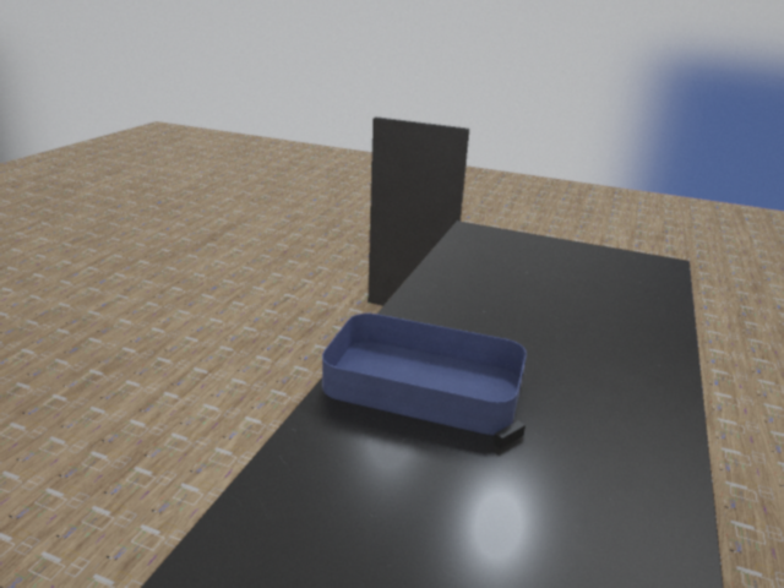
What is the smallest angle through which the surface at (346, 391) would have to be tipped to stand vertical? 0 degrees
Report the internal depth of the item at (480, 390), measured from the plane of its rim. 7cm
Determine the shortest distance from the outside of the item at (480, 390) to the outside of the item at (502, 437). 1cm
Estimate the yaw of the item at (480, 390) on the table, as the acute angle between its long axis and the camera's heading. 74 degrees
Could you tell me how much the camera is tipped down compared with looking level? 27 degrees
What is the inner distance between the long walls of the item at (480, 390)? 20cm
